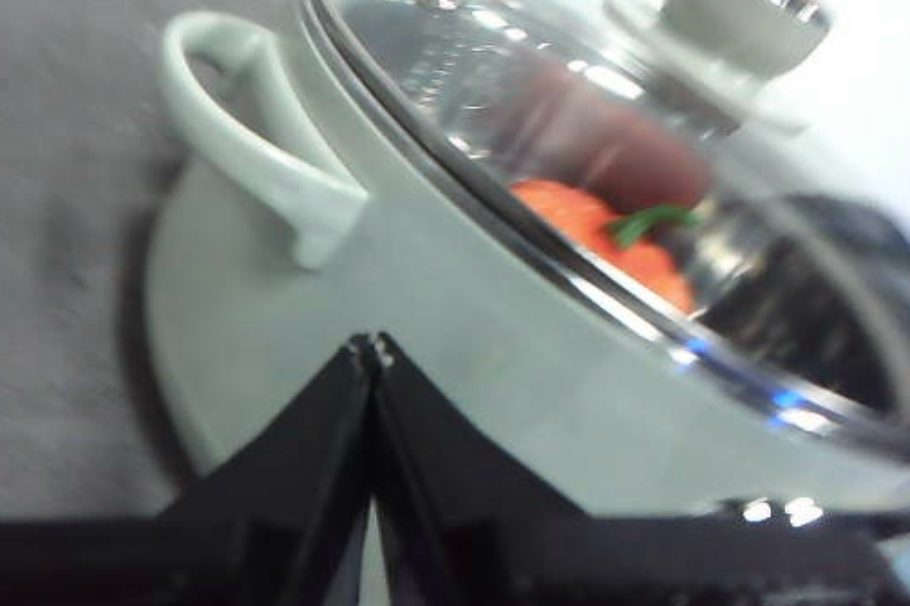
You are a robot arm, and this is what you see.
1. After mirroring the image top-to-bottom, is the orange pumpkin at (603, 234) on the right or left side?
right
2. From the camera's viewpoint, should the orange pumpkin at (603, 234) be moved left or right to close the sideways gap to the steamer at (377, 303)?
left
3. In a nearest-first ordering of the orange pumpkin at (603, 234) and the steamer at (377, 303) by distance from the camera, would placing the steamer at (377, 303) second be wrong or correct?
wrong
